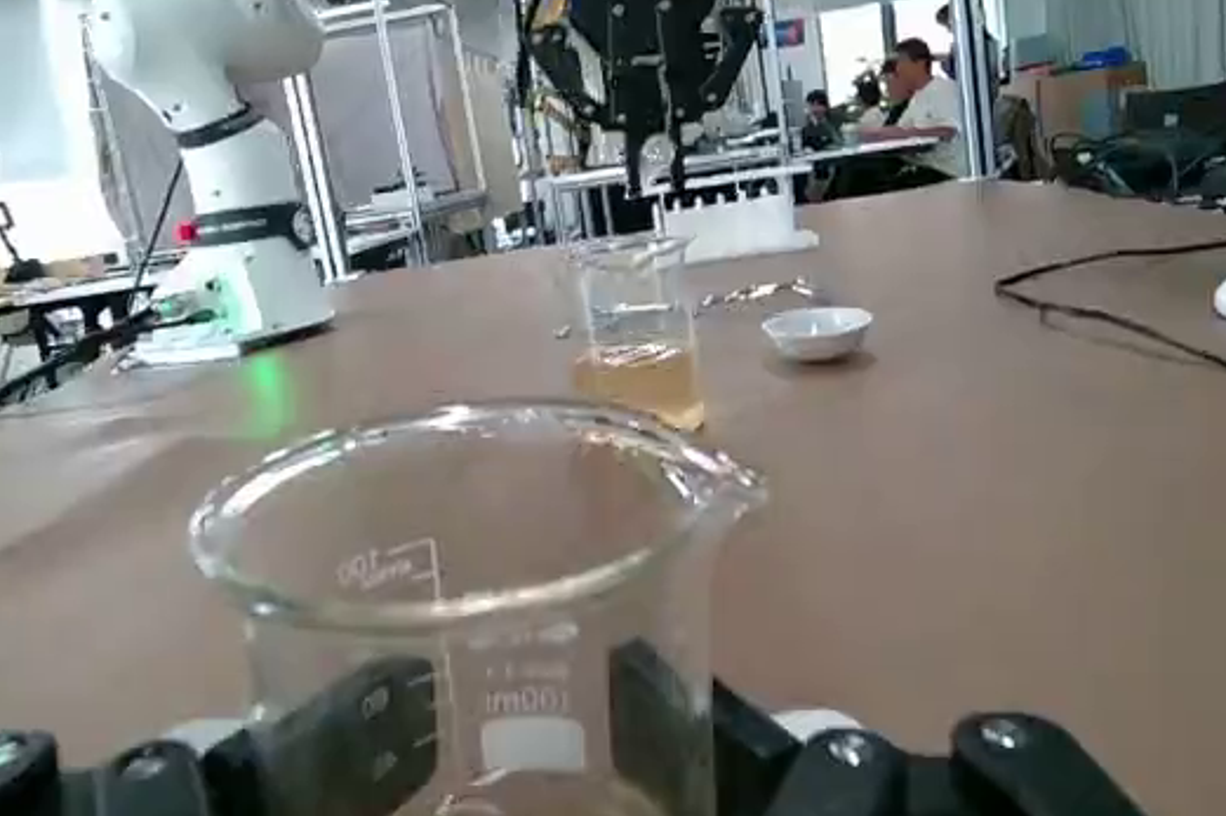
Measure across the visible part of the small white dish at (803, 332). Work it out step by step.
Actual size ≈ 5.8 cm
Edge pixels: (768, 335), (864, 335)
Size in pixels = 864 - 768 = 96 px
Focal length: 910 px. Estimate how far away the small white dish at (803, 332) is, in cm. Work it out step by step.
Depth = focal length × actual size / size in pixels = 910 × 5.8 / 96 = 55.0 cm
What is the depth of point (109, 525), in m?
0.482
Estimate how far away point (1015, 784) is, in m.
0.089
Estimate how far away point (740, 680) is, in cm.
25.9
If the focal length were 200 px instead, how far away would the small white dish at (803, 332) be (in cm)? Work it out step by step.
Depth = focal length × actual size / size in pixels = 200 × 5.8 / 96 = 12.1 cm
